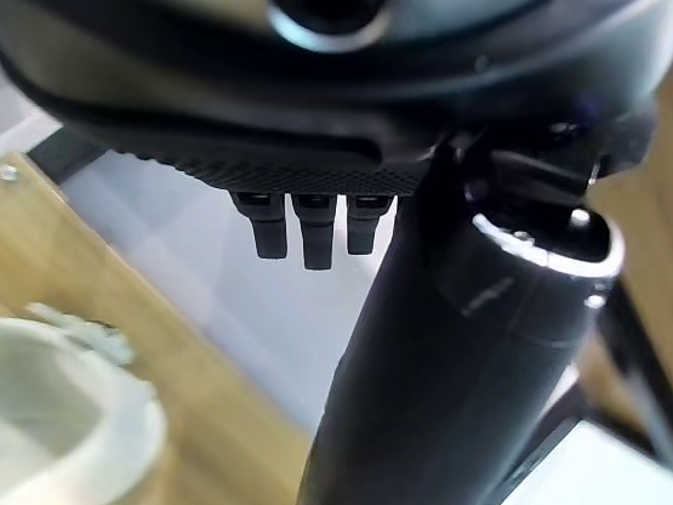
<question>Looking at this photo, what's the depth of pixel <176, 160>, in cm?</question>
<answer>Depth: 6.4 cm.</answer>
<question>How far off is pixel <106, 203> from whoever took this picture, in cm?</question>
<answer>Roughly 30.2 cm from the viewpoint.</answer>
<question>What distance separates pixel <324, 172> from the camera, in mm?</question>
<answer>Approximately 69 mm.</answer>
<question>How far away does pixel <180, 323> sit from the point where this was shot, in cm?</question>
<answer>Somewhere near 27.9 cm.</answer>
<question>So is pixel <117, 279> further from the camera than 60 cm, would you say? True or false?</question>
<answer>False.</answer>
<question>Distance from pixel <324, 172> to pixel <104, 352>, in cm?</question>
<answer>My estimate is 22.7 cm.</answer>
